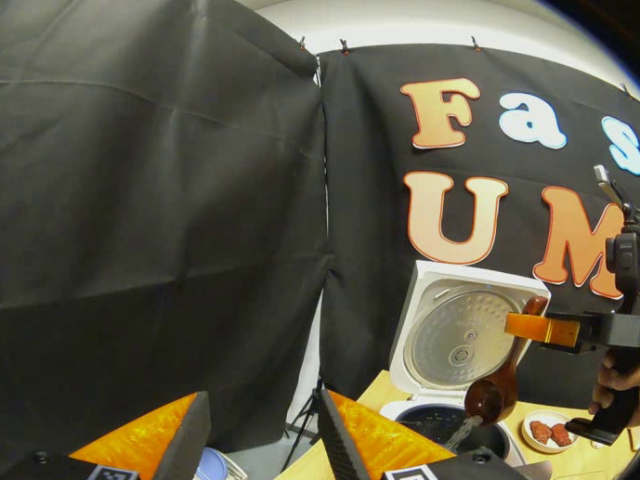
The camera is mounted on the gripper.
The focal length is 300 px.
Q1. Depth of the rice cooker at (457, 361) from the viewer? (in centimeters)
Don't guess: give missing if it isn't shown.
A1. 42.4 cm.

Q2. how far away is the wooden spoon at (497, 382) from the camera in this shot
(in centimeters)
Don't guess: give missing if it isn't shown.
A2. 25.1 cm.

